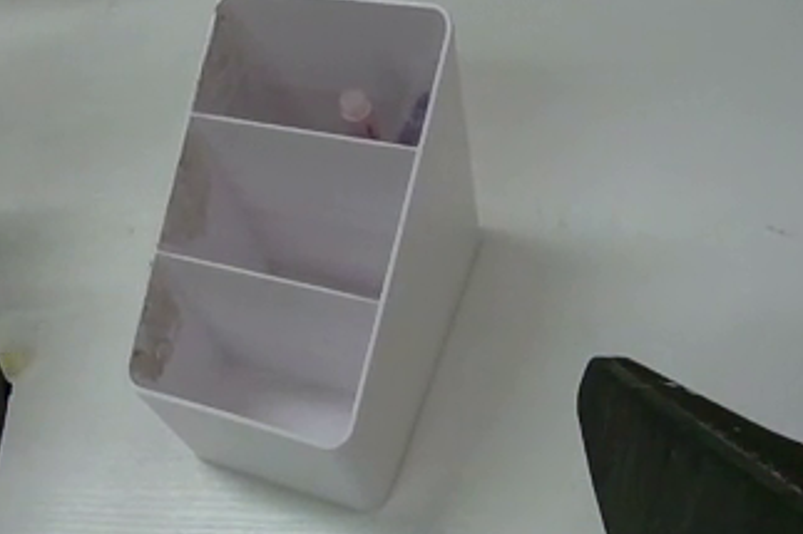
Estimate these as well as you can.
how far do the fingers have to go forward to get to the box at [307, 257]
A rough figure will do. Answer: 20 cm
